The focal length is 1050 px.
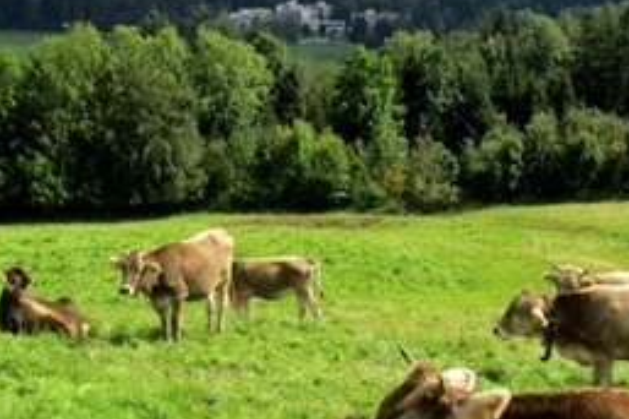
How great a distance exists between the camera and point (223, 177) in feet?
237

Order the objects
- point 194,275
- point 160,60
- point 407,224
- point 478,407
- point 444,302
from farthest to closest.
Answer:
point 160,60, point 407,224, point 444,302, point 194,275, point 478,407

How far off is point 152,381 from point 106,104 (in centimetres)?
5921

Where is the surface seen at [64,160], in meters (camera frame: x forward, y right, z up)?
(69.26, -16.48, 3.21)

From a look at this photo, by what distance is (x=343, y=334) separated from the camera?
70.0ft

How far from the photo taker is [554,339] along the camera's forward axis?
17.3 m

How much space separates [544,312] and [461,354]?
1.85 m

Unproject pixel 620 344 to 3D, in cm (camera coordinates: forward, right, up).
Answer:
(1696, 489, -216)

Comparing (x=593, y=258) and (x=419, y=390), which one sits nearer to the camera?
(x=419, y=390)

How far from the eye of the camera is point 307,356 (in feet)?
60.7

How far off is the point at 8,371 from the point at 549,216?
4726 centimetres

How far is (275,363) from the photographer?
17.3 m

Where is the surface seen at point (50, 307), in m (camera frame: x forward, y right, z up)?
(20.58, -5.22, -1.94)

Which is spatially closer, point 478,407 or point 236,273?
point 478,407

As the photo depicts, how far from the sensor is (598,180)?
7541 cm

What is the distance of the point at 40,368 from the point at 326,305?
14667 millimetres

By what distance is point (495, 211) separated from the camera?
64.7 m

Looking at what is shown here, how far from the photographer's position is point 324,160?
2808 inches

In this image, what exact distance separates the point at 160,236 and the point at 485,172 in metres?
34.9

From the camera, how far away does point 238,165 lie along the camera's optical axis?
73.3 m

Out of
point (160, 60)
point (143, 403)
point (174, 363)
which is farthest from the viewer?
point (160, 60)

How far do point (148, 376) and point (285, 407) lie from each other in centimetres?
266

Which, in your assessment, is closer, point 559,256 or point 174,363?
point 174,363
